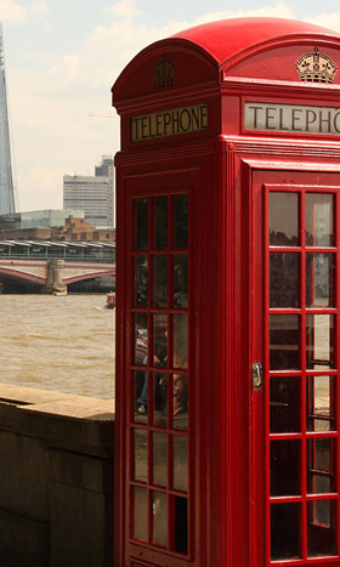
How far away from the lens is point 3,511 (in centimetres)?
595

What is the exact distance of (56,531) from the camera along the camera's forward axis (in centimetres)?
542

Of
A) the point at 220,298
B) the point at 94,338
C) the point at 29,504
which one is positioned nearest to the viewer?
the point at 220,298

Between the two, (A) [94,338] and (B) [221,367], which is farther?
(A) [94,338]

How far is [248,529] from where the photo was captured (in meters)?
4.24

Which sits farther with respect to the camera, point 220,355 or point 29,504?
point 29,504

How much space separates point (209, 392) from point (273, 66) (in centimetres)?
125

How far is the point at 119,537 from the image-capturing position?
4.73 metres

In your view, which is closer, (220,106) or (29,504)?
(220,106)

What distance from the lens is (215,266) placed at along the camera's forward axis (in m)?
4.23

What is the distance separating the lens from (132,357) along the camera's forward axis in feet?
15.4

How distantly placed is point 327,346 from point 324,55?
1.12m

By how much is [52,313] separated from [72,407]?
6391cm

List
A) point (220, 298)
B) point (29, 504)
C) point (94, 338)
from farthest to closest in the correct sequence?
point (94, 338)
point (29, 504)
point (220, 298)

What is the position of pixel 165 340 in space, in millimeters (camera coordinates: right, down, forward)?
(-17, 221, 4517)

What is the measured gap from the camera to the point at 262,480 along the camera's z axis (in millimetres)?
4261

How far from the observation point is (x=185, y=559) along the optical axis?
4.39 meters

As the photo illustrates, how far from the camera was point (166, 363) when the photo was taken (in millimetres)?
4482

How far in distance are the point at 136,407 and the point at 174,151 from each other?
3.38 ft

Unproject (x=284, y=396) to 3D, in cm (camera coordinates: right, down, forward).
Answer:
(43, 42, 437)

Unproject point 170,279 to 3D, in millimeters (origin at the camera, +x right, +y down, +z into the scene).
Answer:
(2, -14, 4476)

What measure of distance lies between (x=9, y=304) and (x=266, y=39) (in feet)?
250

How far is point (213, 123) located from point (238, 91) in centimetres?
15
